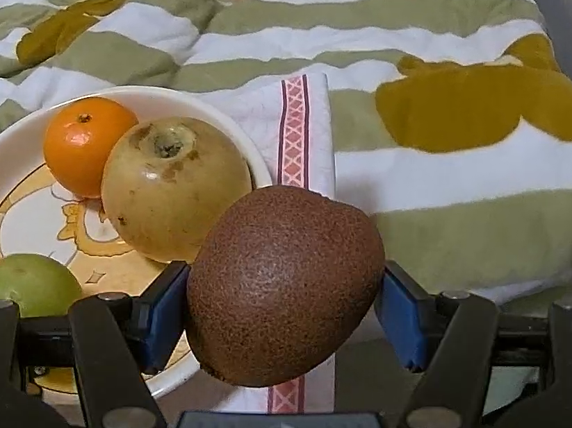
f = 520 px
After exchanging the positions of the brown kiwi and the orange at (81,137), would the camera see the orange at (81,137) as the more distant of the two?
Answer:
no
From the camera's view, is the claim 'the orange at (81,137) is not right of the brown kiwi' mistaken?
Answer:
no
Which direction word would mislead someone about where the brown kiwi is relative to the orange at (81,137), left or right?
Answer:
left
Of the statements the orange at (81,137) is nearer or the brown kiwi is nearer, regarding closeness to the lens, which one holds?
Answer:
the brown kiwi is nearer
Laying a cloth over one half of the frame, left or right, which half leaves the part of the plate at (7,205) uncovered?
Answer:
right
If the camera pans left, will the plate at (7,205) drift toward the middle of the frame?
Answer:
yes
